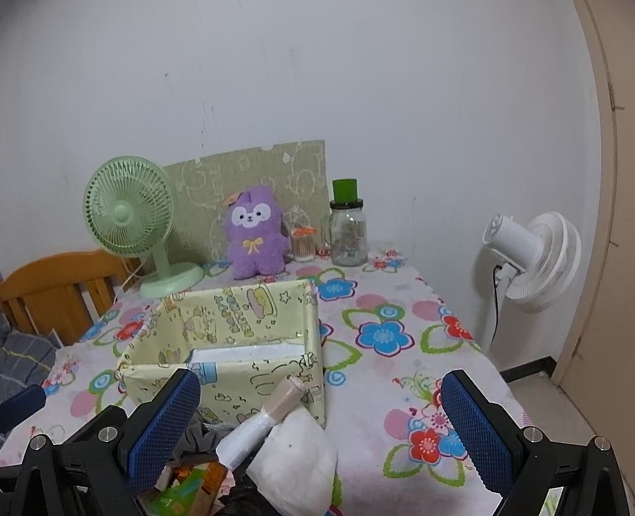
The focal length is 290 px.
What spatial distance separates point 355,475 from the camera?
194 mm

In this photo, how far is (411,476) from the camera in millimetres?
184

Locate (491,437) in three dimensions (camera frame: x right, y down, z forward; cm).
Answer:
(5.1, 5.0, 6.0)

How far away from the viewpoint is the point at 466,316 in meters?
0.858

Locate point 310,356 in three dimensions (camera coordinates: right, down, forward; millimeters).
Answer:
(-6, 76, 215)

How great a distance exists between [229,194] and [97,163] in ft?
1.420

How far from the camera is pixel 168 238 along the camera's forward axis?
72.0 centimetres

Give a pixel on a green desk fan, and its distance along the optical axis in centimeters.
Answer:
[134, 210], 47.1 centimeters

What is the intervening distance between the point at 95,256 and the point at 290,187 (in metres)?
0.611

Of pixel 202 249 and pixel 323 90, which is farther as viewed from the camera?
pixel 202 249

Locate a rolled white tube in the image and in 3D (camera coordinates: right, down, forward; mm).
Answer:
(257, 427), at (-45, 125, 186)

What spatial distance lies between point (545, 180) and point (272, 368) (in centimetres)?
99.7

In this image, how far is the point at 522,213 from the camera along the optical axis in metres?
0.748

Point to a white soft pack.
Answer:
[296,469]

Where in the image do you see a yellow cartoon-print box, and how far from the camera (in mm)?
(239, 381), 214 mm

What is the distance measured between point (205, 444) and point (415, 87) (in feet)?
2.668

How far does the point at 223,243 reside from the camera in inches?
28.98

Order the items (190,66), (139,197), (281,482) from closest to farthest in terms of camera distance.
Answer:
(281,482), (139,197), (190,66)

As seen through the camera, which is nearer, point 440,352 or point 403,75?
point 440,352

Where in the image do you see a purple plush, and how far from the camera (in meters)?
[254, 231], 0.612 meters

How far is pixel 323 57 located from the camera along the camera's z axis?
0.591 metres

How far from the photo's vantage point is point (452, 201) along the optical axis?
0.731 m

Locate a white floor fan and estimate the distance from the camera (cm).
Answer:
[529,258], 58.7 cm
